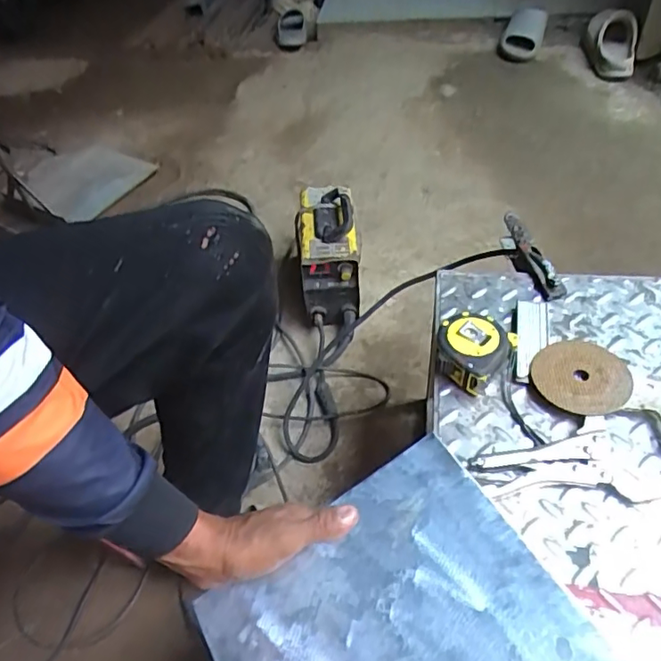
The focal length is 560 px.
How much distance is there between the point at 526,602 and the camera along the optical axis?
0.42 metres

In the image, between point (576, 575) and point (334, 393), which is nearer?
point (576, 575)

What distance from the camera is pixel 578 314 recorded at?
66.8 cm

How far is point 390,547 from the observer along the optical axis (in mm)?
460

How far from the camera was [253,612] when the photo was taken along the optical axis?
456mm

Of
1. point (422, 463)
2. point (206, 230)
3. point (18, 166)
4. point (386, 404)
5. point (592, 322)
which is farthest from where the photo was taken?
point (18, 166)

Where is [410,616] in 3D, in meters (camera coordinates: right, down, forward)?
(0.061, 0.220, 0.430)

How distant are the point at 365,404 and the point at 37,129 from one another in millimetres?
1368

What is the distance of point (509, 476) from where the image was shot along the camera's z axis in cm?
53.2

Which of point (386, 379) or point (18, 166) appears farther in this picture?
point (18, 166)

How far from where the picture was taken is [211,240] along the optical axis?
440mm

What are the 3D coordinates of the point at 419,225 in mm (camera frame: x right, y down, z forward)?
(191, -226, 1207)

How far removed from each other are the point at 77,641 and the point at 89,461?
1.638 ft

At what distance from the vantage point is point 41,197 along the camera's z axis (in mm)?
1343

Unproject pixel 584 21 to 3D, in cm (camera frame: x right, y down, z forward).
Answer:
(80.3, -97.5, 176.6)

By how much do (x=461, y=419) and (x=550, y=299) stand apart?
210 mm

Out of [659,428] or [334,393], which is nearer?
[659,428]

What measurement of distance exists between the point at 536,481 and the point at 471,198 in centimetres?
85.2

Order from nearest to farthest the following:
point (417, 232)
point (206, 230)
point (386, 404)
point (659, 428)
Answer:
point (206, 230) < point (659, 428) < point (386, 404) < point (417, 232)

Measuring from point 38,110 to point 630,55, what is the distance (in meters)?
1.71

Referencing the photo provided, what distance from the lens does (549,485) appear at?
1.723 feet

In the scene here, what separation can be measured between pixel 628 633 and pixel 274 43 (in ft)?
5.98

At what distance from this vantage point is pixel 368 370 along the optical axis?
1.00 meters
